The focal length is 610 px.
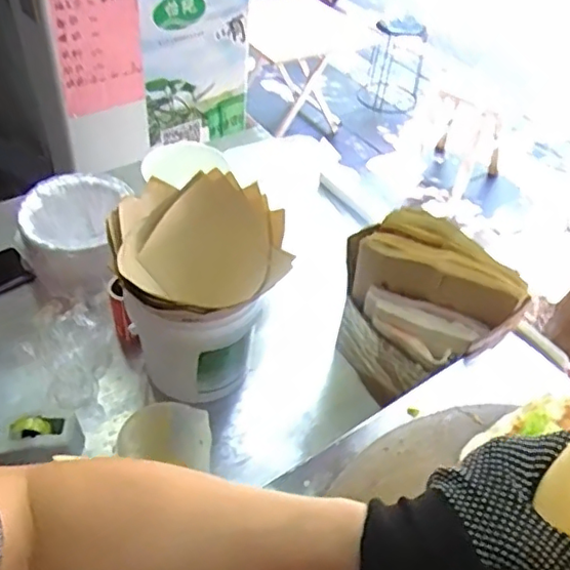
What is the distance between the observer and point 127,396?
794 mm

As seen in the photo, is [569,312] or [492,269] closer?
[492,269]

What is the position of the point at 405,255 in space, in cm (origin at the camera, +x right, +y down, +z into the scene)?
(13.6, -3.3, 68.6)

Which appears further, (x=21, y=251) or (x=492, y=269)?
(x=21, y=251)

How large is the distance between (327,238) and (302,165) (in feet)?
0.47

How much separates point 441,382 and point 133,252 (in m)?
0.37

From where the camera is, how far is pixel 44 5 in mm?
1368

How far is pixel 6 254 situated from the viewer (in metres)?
0.93

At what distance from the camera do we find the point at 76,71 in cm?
146.0

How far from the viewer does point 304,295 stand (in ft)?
3.62

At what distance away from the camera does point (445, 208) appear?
2.88 meters

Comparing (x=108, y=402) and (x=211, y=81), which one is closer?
(x=108, y=402)

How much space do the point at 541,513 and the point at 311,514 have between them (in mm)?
112

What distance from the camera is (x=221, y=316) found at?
66.7 cm

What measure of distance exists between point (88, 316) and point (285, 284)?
0.38m

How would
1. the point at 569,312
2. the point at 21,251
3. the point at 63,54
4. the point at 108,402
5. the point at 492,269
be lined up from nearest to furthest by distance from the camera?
the point at 492,269
the point at 108,402
the point at 21,251
the point at 63,54
the point at 569,312

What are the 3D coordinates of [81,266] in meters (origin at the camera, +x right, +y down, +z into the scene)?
(-0.290, -0.027, 0.863)

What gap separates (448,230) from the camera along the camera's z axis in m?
0.72

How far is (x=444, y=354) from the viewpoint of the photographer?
70.0cm

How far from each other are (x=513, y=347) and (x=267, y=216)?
31.5cm

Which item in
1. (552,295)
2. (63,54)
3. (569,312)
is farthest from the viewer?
(552,295)

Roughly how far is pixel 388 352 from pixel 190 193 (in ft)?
1.01

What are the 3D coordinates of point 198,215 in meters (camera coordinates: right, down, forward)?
(-0.103, -0.082, 0.722)
